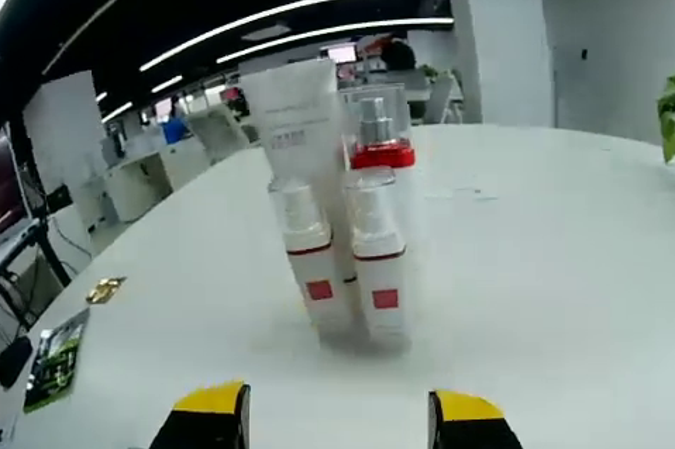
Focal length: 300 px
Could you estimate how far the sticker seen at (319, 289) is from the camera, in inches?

The sticker seen at (319, 289) sits about 7.3 inches away.

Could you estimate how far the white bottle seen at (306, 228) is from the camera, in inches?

The white bottle seen at (306, 228) sits about 6.7 inches away.

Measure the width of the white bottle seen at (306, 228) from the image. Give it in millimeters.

26 millimeters wide.

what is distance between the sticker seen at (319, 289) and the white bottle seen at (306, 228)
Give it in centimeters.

About 4.0 centimeters.

